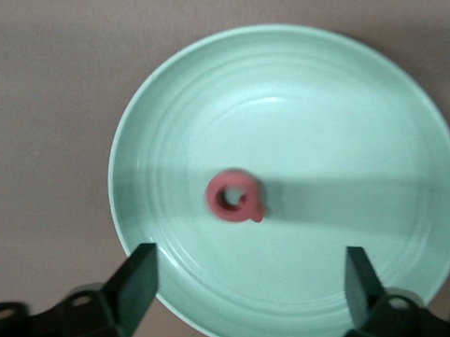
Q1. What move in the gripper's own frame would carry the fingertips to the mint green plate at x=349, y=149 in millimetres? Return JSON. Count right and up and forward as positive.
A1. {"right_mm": 53, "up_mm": 48, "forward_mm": 47}

